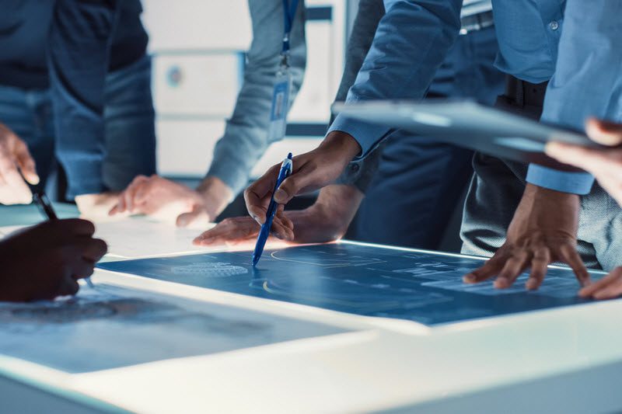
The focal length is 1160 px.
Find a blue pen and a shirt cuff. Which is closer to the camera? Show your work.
Blue pen: pixel (271, 210), depth ≈ 142.3 cm
Shirt cuff: pixel (560, 179), depth ≈ 128.5 cm
Depths: 128.5 < 142.3
Closer: shirt cuff
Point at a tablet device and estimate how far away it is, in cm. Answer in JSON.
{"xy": [468, 126], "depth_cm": 98.6}
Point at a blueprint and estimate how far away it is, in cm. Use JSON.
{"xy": [359, 281], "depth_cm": 122.6}
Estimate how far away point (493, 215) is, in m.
1.682
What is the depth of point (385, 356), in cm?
96.5
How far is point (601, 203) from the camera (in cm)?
154.8
